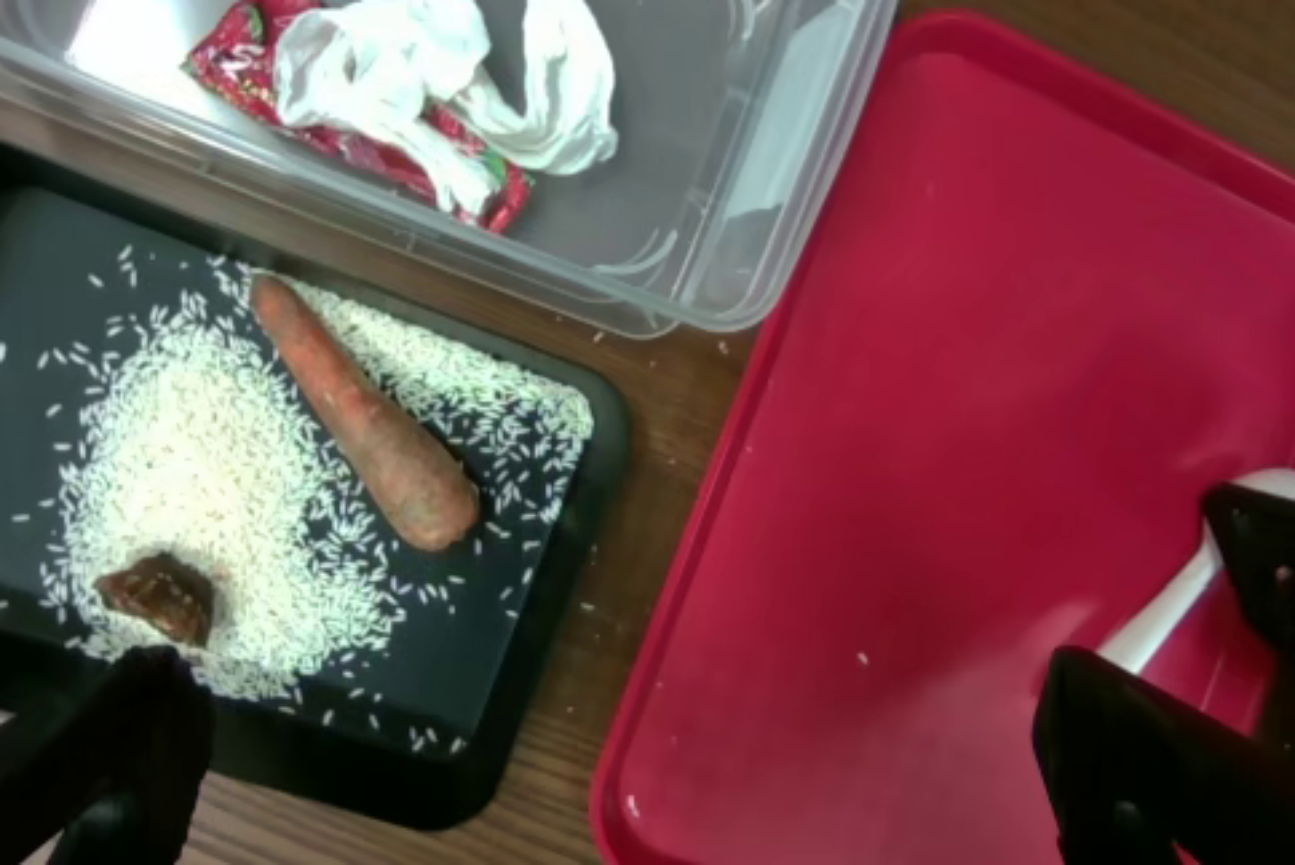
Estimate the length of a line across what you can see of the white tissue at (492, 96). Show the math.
Physical span ~ 10.9 cm
Opposite edges: (344, 9), (600, 160)
Apparent span = sqrt((600 - 344)**2 + (160 - 9)**2) = 297 px
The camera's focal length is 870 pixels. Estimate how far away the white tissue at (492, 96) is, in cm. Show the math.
Depth = focal length * physical span / apparent span = 870 * 10.9 / 297 = 31.9 cm
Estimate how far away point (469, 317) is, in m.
0.359
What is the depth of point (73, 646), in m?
0.336
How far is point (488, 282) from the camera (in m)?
0.359
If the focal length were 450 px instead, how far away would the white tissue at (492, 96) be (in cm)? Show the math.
Depth = focal length * physical span / apparent span = 450 * 10.9 / 297 = 16.5 cm
